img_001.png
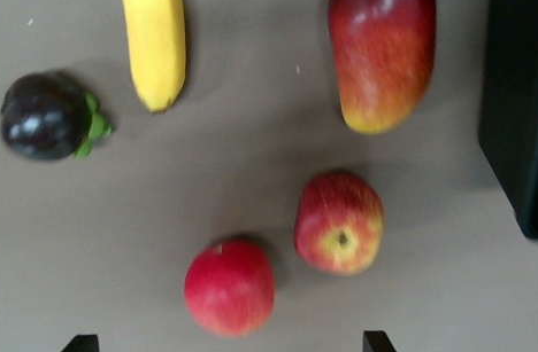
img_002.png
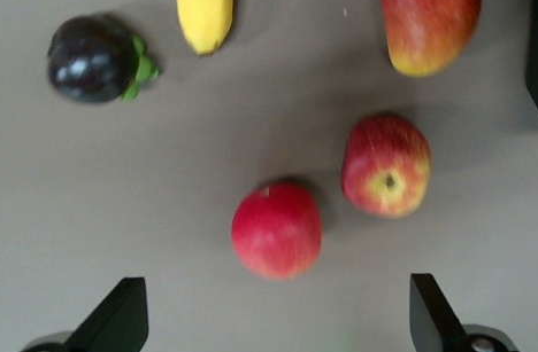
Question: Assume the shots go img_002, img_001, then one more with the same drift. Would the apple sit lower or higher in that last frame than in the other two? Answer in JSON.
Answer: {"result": "lower"}

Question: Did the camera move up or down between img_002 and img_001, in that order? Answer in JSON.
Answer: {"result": "up"}

